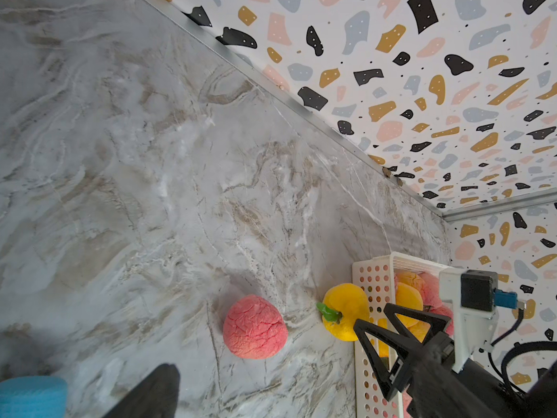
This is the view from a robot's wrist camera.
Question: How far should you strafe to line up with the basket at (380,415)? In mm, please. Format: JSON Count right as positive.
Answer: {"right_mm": 116}

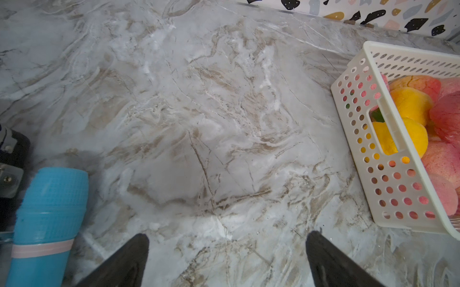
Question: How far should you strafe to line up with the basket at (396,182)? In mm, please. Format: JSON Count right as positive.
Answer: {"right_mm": 211}

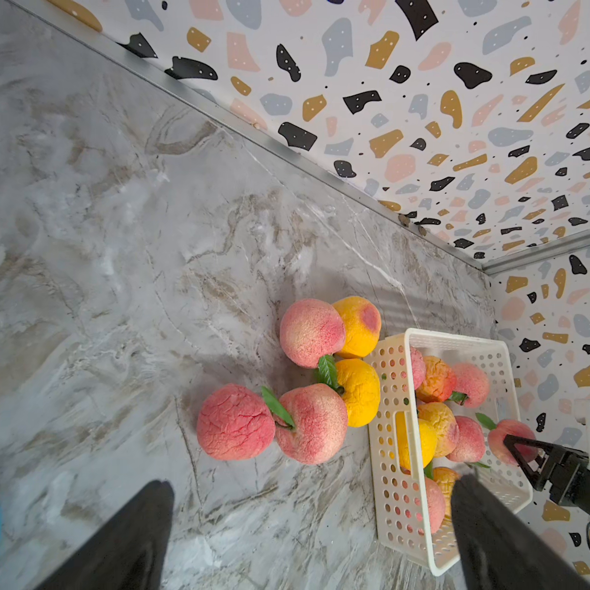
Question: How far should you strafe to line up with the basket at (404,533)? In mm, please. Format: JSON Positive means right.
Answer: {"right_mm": 107}

